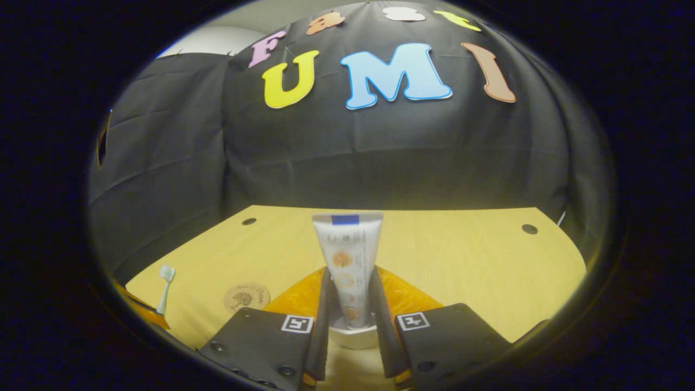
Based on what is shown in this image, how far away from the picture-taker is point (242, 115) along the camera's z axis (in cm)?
70.8

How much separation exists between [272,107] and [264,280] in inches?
29.89

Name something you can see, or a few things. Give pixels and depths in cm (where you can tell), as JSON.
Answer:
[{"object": "toothpaste tube", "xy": [347, 244], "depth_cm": 10.6}, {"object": "cup", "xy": [353, 340]}]

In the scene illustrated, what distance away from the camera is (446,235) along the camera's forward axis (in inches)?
12.99

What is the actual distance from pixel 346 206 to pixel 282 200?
12.56 inches

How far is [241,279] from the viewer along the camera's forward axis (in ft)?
0.837

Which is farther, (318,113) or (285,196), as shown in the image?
(285,196)

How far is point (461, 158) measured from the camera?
0.422 meters

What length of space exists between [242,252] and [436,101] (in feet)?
2.316

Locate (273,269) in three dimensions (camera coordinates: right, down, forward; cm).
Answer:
(-14.6, 15.2, 29.2)

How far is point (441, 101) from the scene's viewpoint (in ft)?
1.259

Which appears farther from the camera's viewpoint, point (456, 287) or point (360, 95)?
point (360, 95)

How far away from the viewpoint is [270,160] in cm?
71.4

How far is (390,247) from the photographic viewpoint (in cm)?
32.5

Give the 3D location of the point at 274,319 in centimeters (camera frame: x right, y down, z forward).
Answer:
(-3.6, 6.6, 6.0)

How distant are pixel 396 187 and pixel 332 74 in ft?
1.746

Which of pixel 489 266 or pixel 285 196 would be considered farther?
pixel 285 196

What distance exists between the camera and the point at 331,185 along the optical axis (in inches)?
24.82
